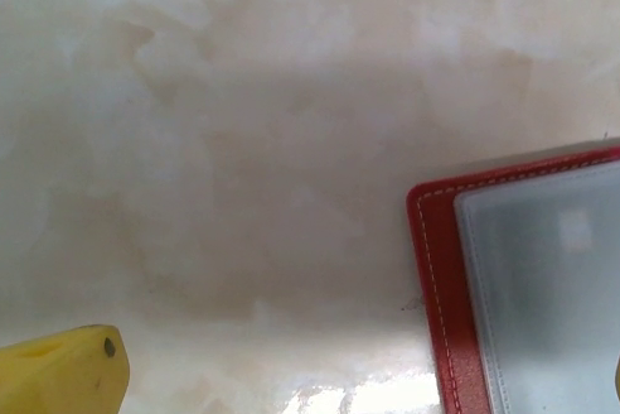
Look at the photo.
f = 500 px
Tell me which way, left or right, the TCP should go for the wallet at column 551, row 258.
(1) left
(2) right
2
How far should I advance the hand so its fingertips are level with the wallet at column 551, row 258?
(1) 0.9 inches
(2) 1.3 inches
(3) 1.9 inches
3
